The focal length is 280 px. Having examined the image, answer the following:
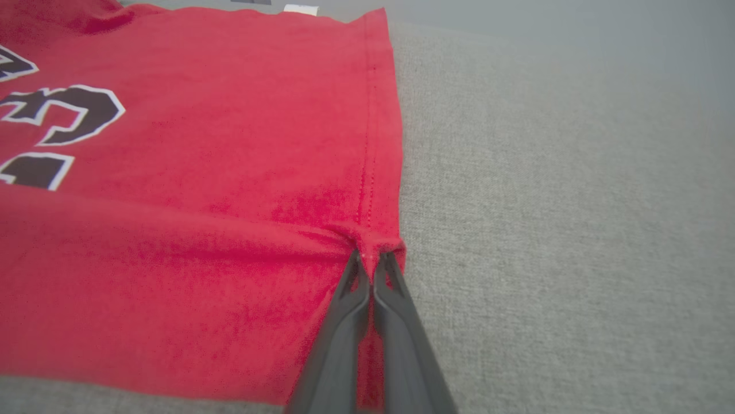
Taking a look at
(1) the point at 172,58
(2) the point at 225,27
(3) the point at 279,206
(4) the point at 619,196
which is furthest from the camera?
(2) the point at 225,27

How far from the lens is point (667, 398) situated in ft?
0.291

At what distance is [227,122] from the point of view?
13.6 cm

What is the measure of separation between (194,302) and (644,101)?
0.293 m

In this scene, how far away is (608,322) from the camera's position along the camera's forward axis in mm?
101

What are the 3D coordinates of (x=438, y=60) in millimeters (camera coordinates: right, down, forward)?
(50, -119, 198)

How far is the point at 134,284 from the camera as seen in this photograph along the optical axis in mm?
92

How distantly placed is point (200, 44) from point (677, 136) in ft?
1.008

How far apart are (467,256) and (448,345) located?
0.115 feet

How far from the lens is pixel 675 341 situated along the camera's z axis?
0.325 feet

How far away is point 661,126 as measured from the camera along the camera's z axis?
6.87 inches

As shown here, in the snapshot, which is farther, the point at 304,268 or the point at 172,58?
the point at 172,58

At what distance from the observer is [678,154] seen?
159 mm

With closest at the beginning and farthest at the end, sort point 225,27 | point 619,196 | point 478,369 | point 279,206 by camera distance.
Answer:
point 478,369
point 279,206
point 619,196
point 225,27

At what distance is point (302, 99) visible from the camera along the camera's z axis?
15.3 cm

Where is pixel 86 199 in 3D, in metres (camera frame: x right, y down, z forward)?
(-0.105, -0.011, 0.103)

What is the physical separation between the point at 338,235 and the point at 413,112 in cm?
9.5

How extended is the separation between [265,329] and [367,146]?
0.089m

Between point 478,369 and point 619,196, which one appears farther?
point 619,196

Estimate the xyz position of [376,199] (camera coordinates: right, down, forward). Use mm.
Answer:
(4, -12, 117)

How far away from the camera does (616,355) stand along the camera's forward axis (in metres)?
0.095

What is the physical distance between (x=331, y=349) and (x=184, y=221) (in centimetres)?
7.4
